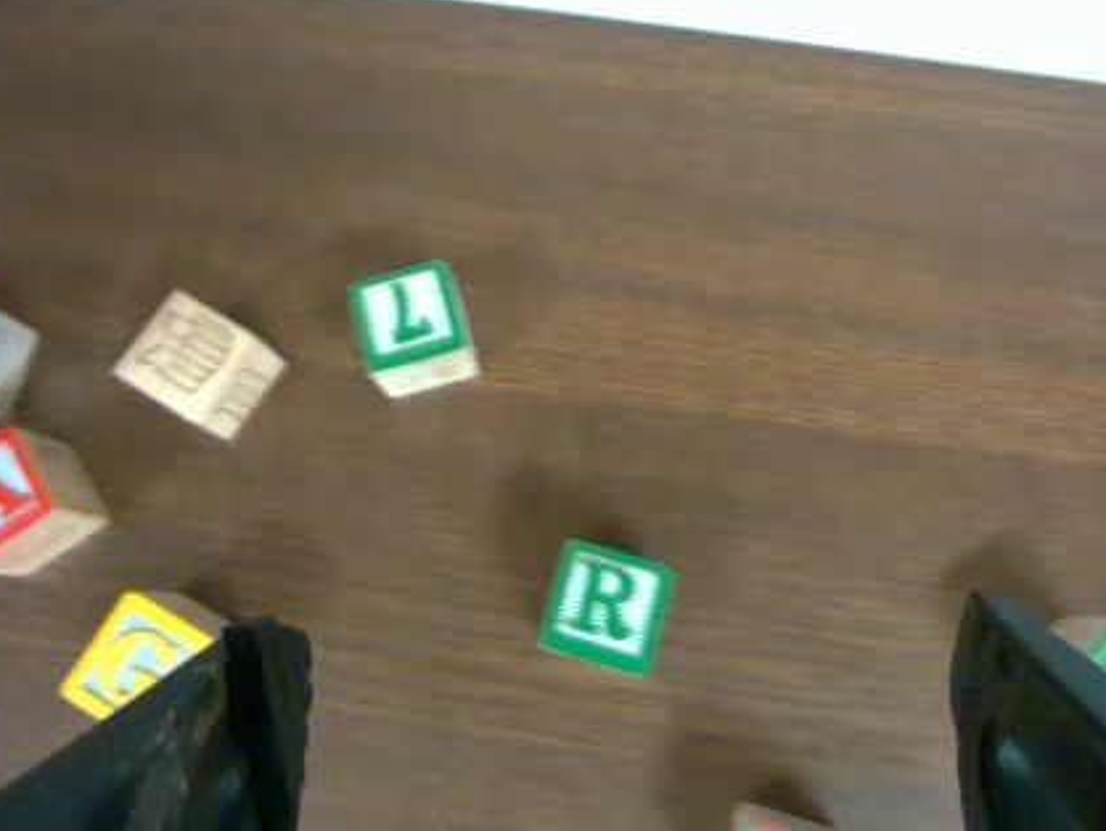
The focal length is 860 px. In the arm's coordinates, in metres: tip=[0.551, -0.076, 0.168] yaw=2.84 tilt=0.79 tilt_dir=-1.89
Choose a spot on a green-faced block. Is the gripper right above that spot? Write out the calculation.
Green-faced block: at (604, 623)
Going straight down, the gripper lands at: (585, 659)
Error right in the picture ≈ 0.006 m
Error up in the picture ≈ 0.009 m
Picture right, in the arm's axes = (cos(yaw), sin(yaw)) = (cos(2.84), sin(2.84)) = (-0.955, 0.297)
Picture up, in the arm's axes = (-sin(yaw), cos(yaw)) = (-0.297, -0.955)
Move = error right · picture right + error up · picture up = 0.006 · (-0.955, 0.297) + 0.009 · (-0.297, -0.955) = (-0.008, -0.007) m
Target = tip + move = (0.551, -0.076) + (-0.008, -0.007) = (0.543, -0.083) m
Length of the move = √((-0.008)² + (-0.007)²) = 0.011 m
Lined up (within 0.02 m)? 0.011 < 0.02, so yes
